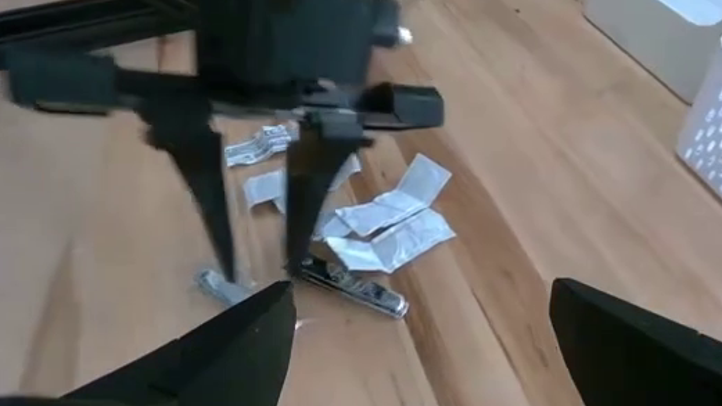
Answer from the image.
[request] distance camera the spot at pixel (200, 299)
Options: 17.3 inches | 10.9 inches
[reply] 10.9 inches
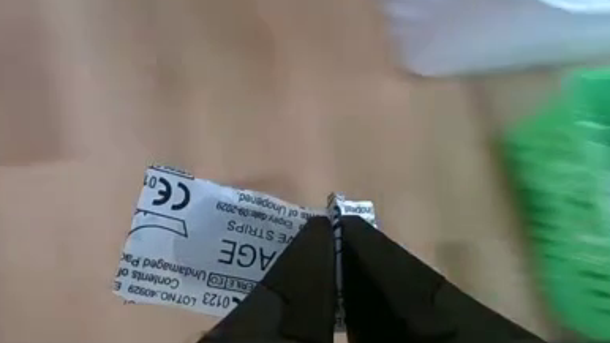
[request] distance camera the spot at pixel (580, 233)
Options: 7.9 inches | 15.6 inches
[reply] 7.9 inches
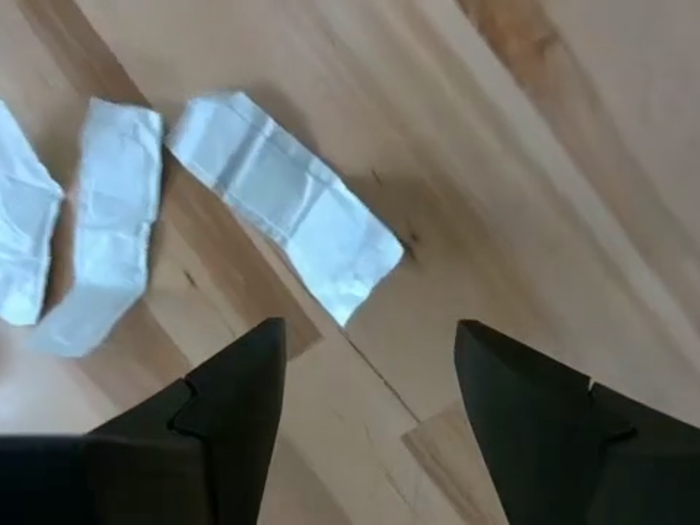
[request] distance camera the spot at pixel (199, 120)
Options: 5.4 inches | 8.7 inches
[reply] 5.4 inches
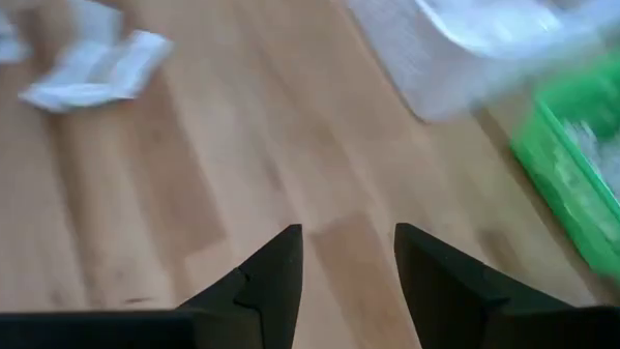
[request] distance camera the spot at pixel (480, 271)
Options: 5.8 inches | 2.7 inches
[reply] 2.7 inches
